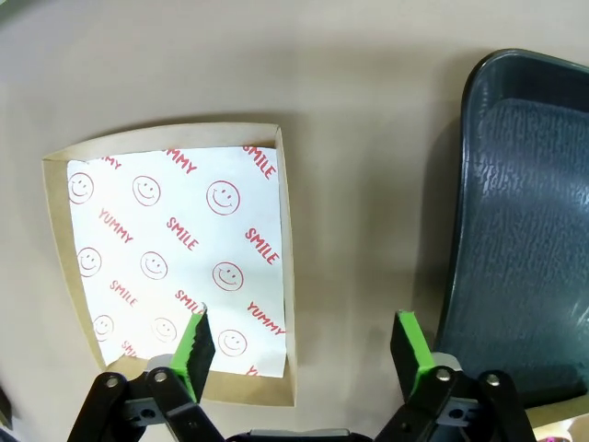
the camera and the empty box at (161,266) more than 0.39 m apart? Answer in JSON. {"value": false}
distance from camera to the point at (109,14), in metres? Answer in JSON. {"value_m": 0.140}
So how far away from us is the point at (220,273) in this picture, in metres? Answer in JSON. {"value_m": 0.174}
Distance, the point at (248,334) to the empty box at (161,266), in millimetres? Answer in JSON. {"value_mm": 63}
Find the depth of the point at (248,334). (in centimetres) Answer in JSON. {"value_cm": 18.3}
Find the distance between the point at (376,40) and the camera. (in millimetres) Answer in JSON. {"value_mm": 132}
